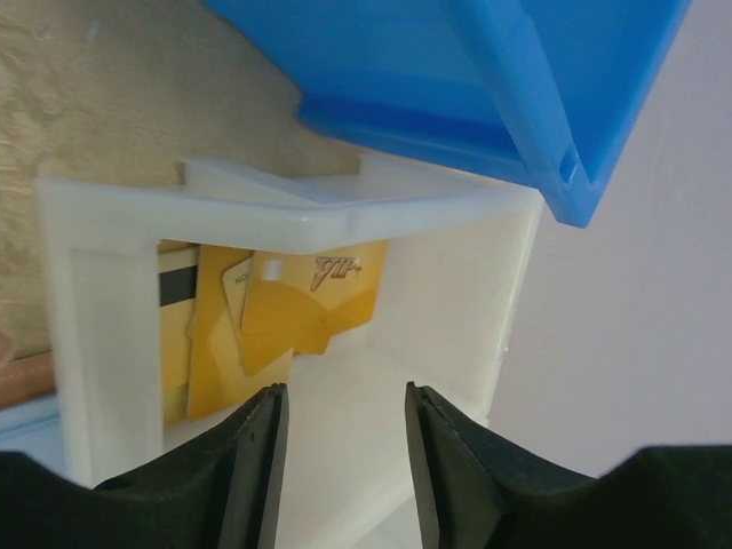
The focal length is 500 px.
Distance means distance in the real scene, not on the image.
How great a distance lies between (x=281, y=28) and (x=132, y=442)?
0.424 feet

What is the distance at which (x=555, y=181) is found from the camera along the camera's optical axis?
0.141 meters

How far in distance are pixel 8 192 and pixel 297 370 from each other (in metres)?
0.145

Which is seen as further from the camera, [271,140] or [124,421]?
[271,140]

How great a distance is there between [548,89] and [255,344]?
148mm

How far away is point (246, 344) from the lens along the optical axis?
0.669 feet

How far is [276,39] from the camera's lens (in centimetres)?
15.9

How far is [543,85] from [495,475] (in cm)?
8.4

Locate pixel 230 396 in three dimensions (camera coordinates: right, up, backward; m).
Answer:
(-0.057, -0.052, -0.208)

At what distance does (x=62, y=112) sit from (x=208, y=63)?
5.0 centimetres

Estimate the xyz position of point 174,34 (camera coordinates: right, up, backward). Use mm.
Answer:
(-60, 75, -154)

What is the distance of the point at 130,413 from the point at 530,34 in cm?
13.5

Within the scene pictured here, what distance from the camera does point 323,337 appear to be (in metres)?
0.245

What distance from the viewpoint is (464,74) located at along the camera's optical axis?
11.9 centimetres

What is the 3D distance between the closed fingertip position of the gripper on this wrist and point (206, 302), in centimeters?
6.5

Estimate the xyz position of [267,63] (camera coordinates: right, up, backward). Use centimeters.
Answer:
(-3.6, 7.7, -18.2)

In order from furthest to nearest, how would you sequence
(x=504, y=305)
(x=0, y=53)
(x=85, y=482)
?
(x=504, y=305), (x=0, y=53), (x=85, y=482)

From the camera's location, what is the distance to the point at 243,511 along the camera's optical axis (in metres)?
0.083

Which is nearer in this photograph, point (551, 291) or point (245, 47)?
point (245, 47)

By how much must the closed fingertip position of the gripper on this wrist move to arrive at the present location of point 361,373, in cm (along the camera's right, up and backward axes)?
(0.3, -2.2, -10.6)

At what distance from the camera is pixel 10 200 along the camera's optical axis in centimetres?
13.6

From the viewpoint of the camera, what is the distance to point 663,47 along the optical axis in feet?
0.545

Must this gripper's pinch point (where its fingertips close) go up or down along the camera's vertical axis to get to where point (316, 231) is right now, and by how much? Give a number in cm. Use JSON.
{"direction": "up", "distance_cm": 3.9}

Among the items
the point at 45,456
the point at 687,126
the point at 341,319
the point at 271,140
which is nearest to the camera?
the point at 45,456

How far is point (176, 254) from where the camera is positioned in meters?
0.168

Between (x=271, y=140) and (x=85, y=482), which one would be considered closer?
(x=85, y=482)

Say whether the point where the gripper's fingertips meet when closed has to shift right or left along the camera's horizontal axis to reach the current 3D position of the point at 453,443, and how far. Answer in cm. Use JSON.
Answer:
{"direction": "right", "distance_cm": 2.1}
